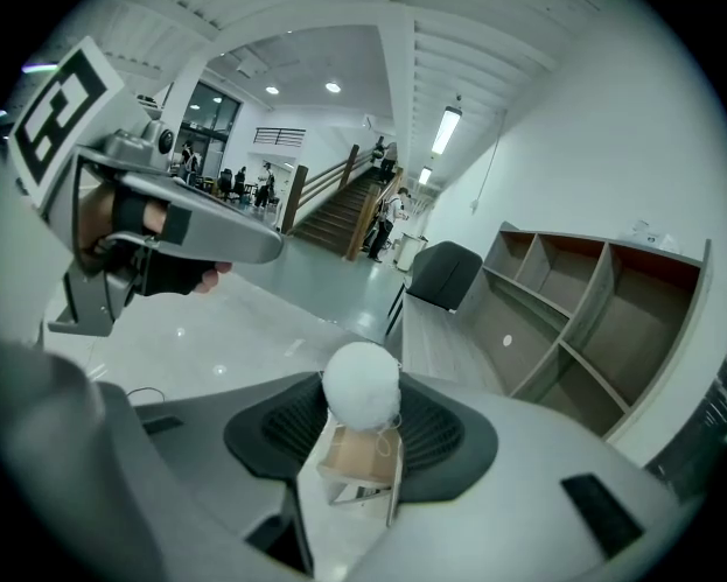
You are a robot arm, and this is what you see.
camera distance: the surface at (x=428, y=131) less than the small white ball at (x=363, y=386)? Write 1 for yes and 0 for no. 0
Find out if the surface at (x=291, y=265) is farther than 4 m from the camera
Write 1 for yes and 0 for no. 0
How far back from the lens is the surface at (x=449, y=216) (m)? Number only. 2.43
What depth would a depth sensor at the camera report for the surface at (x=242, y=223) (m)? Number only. 0.09
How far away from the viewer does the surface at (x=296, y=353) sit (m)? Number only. 1.21
